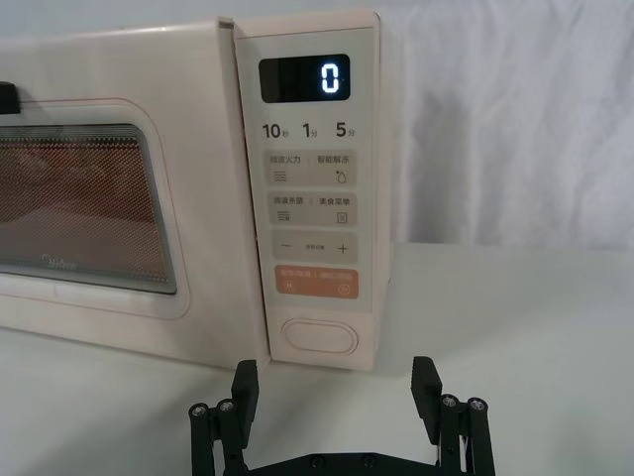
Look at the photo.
The depth of the spot at pixel [104, 62] is 24.3 centimeters.
Between the spot at pixel [61, 382] and the spot at pixel [104, 446], the one lying at greater depth is the spot at pixel [61, 382].
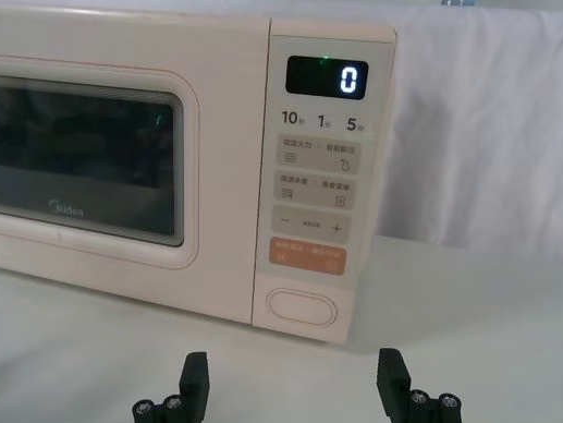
The depth of the spot at pixel [559, 97] is 57.5 centimeters.
Between the spot at pixel [377, 215] and the spot at pixel [106, 218], the one lying at greater depth is the spot at pixel [377, 215].
